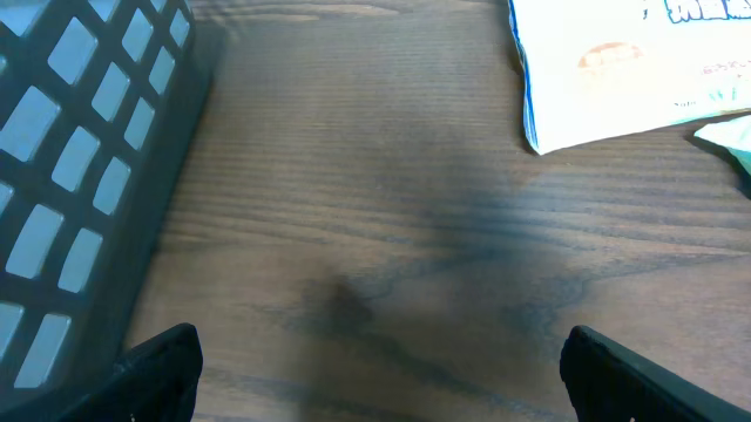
(1) Which is nearer to the fingertips of the gripper, the grey basket at x=97, y=115 or the pale green packet at x=729, y=134? Answer in a sentence.
Solution: Of the grey basket at x=97, y=115 and the pale green packet at x=729, y=134, the one the claw is nearest to is the grey basket.
